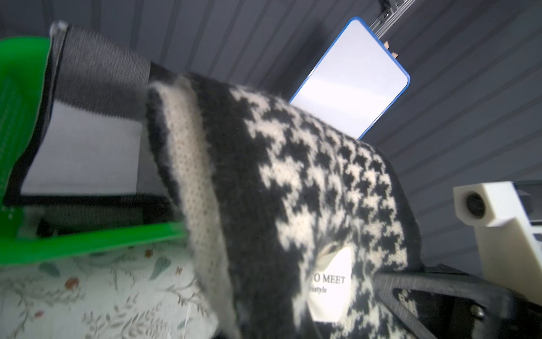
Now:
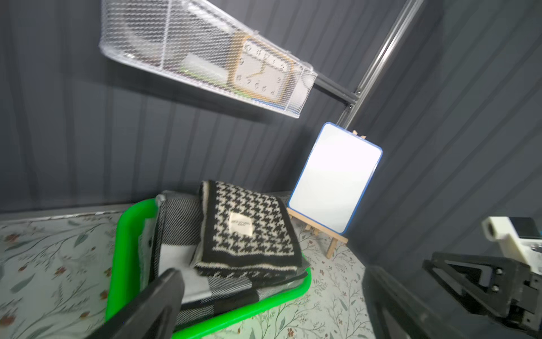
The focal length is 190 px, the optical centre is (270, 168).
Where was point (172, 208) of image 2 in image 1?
[78, 49]
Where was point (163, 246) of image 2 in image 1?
[59, 104]
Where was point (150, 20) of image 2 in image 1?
out of view
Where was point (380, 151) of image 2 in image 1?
[407, 79]
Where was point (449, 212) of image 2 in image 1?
[453, 173]
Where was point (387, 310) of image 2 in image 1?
on the gripper
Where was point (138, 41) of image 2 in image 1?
out of view
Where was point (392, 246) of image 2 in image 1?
hidden
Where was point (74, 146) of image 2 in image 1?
out of view
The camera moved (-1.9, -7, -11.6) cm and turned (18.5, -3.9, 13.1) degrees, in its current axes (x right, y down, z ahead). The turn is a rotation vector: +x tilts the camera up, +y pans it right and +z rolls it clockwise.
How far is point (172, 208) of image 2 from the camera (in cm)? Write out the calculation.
Match in image 1: (78, 49)
Lens distortion: small, but non-square pixels can throw off triangulation
Depth by eye ≈ 35.1 cm
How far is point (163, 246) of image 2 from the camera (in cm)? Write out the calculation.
Match in image 1: (59, 104)
Lens distortion: small, but non-square pixels can throw off triangulation
Depth by eye ≈ 32.1 cm
